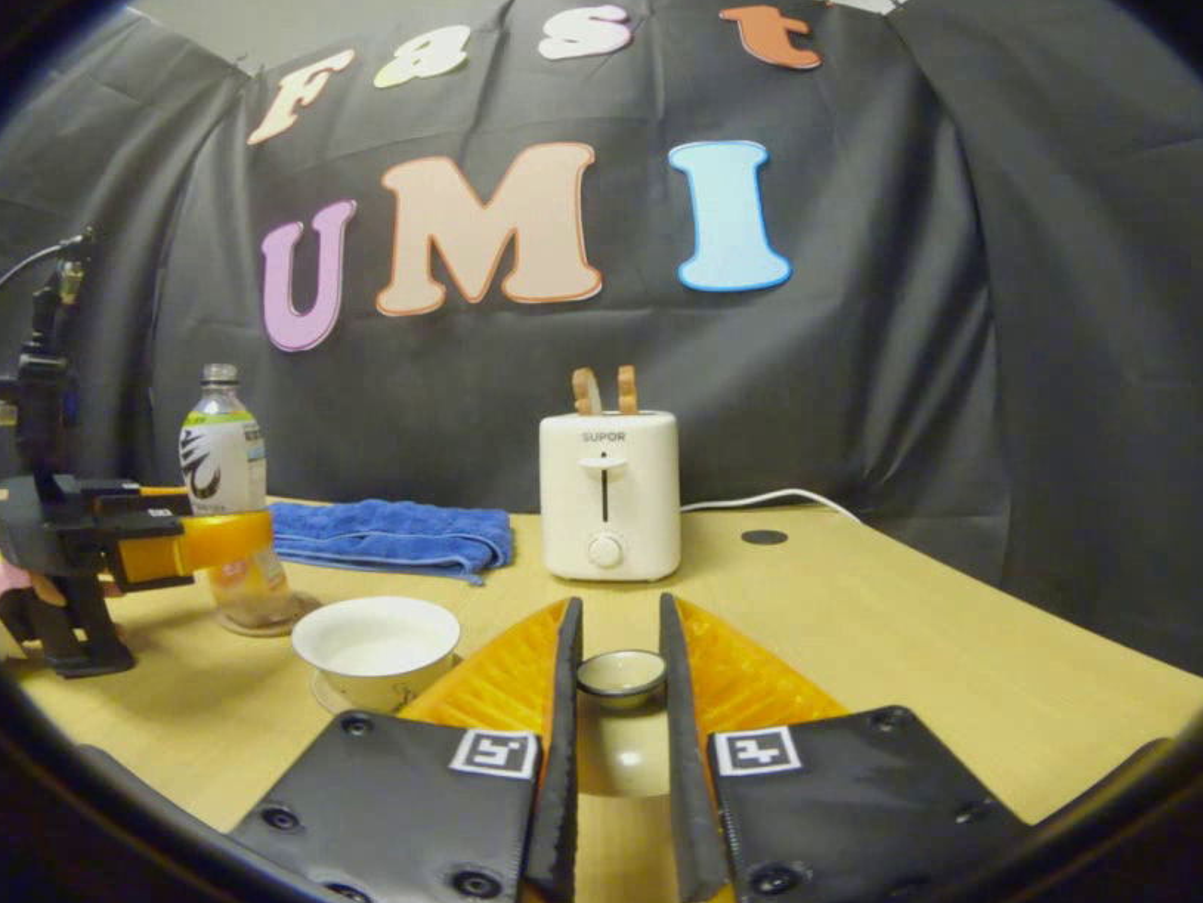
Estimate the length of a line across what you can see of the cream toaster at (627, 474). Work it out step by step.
Actual span ≈ 13.3 cm
Edges: (539, 476), (679, 473)
Span in the image = √((679 − 539)² + (476 − 473)²) = 140 px
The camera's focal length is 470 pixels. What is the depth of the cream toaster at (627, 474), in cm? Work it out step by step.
Depth = focal length × actual span ÷ span in the image = 470 × 13.3 ÷ 140 = 44.6 cm
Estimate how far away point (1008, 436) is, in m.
0.634
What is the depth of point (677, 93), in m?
0.710
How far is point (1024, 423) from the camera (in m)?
0.599
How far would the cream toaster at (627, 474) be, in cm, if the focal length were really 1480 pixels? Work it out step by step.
Depth = focal length × actual span ÷ span in the image = 1480 × 13.3 ÷ 140 = 140.6 cm
